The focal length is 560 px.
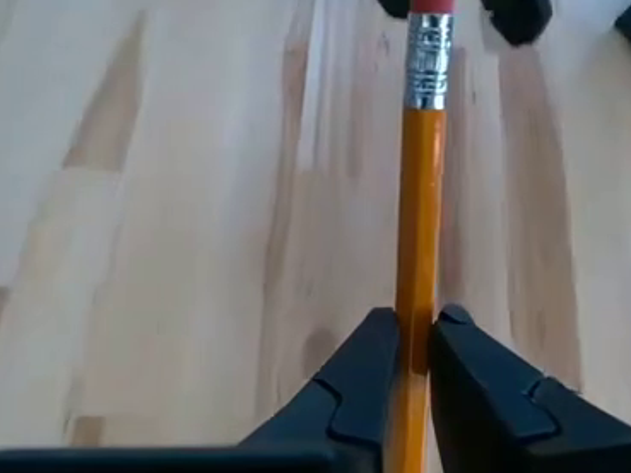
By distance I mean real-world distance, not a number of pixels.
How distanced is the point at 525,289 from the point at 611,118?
0.152m

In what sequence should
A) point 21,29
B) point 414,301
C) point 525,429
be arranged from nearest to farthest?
point 525,429
point 414,301
point 21,29

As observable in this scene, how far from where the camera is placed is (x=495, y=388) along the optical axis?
0.232ft

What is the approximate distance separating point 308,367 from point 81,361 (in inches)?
4.32

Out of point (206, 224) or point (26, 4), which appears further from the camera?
point (26, 4)

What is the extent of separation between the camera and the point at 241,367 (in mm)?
285

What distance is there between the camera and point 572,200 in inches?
13.64

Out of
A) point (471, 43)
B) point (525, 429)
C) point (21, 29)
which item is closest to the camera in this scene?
point (525, 429)

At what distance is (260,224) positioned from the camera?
12.35 inches

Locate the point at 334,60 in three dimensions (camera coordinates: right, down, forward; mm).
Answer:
(13, -114, 361)

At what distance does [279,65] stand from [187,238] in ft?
0.418

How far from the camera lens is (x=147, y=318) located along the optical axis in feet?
0.945

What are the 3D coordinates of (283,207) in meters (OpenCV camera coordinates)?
(-0.017, -0.016, 0.319)

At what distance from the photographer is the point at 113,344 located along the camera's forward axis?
0.924 feet

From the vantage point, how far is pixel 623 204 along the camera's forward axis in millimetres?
351

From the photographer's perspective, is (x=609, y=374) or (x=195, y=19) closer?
(x=609, y=374)

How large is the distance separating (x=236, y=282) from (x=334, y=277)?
5.3cm

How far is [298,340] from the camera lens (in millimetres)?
293

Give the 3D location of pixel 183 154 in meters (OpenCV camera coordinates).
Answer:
(-0.073, -0.046, 0.323)

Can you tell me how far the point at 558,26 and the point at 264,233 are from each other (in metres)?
0.274

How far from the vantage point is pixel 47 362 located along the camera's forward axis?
0.275 m

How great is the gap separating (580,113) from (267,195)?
0.227 metres

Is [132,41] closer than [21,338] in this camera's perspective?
No
